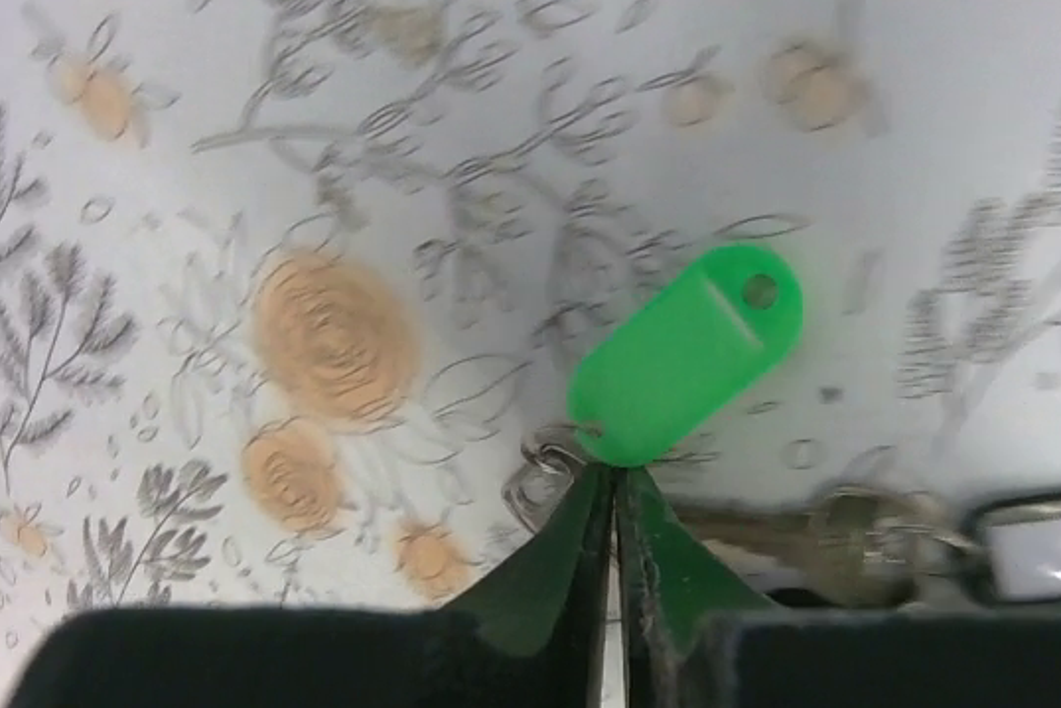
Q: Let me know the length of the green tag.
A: 4.9 cm
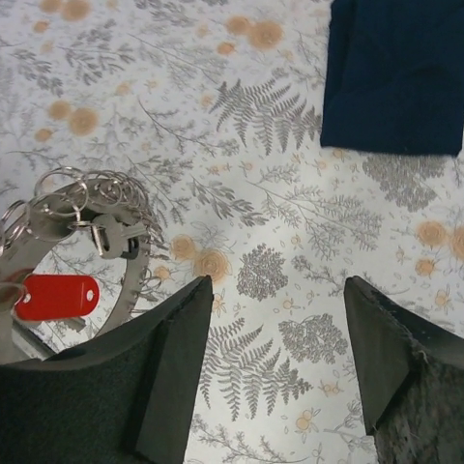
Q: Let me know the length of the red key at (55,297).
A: 4.0 cm
